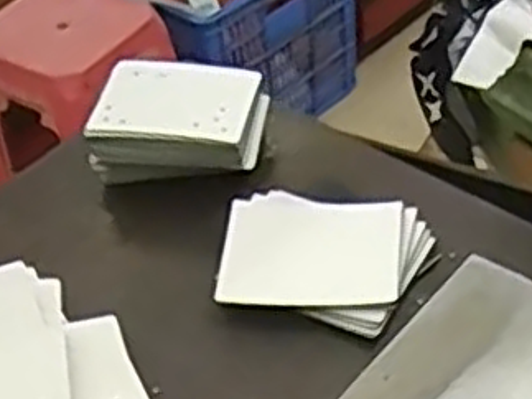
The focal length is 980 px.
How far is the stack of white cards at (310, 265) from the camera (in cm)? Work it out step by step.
Edge pixels: (226, 222), (423, 268)
Real size ≈ 12.5 cm
Apparent size = √((423 − 226)² + (268 − 222)²) = 202 px
Distance = focal length × real size ÷ apparent size = 980 × 12.5 ÷ 202 = 60.6 cm
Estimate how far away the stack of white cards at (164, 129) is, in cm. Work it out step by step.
Edge pixels: (84, 125), (265, 123)
Real size ≈ 12.2 cm
Apparent size = √((265 − 84)² + (125 − 123)²) = 181 px
Distance = focal length × real size ÷ apparent size = 980 × 12.2 ÷ 181 = 66.1 cm
